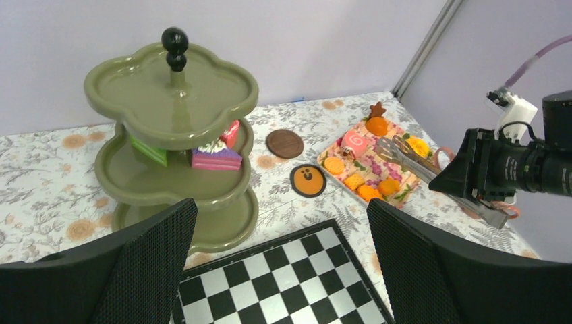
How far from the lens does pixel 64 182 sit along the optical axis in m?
0.516

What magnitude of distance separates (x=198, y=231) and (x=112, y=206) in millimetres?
160

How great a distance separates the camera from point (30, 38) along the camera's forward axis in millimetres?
445

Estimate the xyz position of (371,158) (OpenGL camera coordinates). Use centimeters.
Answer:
(20.7, 1.5, -71.5)

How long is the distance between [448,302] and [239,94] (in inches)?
13.84

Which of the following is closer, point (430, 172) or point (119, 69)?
point (119, 69)

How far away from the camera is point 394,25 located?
739mm

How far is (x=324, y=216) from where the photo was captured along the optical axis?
0.589m

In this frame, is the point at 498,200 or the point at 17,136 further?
the point at 17,136

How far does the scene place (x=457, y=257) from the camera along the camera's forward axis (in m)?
0.075

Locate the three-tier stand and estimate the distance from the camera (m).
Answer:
(172,101), 0.353 m

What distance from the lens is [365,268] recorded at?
53.9cm

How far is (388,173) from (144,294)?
673 mm

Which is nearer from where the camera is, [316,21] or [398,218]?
[398,218]

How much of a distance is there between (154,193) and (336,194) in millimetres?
378

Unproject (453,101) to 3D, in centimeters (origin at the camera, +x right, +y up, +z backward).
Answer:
(47.3, 18.1, -81.9)

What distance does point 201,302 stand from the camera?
1.399 ft

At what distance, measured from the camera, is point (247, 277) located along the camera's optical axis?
0.462 metres
